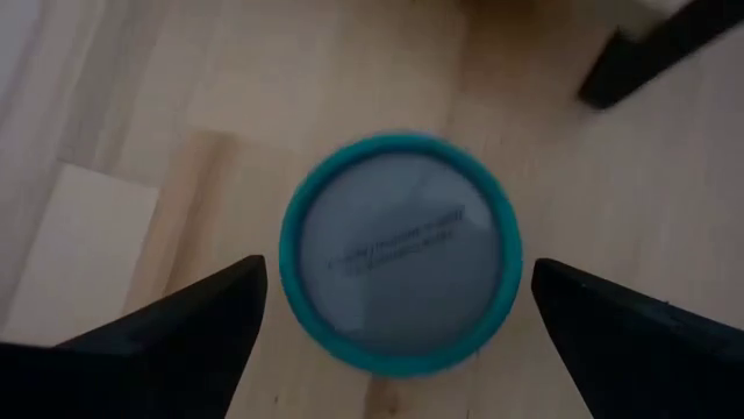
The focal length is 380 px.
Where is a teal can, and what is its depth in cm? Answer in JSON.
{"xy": [399, 253], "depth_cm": 10.0}
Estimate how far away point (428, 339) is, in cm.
9.7
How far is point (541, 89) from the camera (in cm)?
14.0
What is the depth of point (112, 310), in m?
0.138
